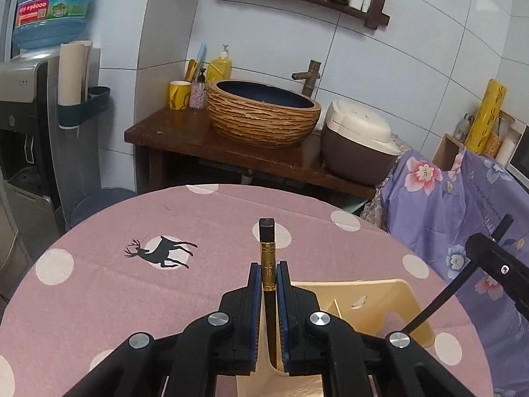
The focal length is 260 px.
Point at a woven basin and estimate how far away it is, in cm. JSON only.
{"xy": [253, 113], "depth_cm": 67.2}
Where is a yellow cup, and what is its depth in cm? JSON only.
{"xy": [179, 88], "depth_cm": 87.4}
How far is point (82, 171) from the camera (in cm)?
72.5
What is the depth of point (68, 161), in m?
0.62
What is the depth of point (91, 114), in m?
0.57
